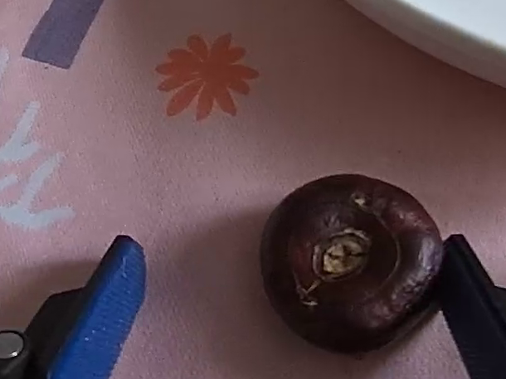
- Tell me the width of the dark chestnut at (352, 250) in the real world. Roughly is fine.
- Roughly 0.04m.
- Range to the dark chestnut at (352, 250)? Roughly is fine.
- Roughly 0.10m.
